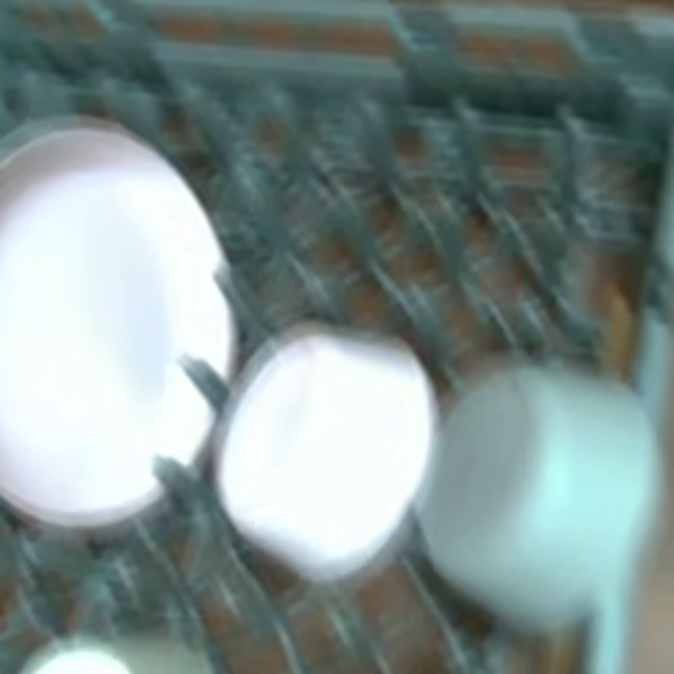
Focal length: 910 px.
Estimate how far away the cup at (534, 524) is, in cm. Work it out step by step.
Physical size ≈ 10.9 cm
Edge pixels: (505, 619), (581, 373)
Size in pixels = sqrt((581 - 505)^2 + (619 - 373)^2) = 257 px
Distance = focal length * physical size / size in pixels = 910 * 10.9 / 257 = 38.6 cm
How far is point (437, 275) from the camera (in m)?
0.526
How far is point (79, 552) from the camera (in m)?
0.503
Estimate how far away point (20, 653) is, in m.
0.489
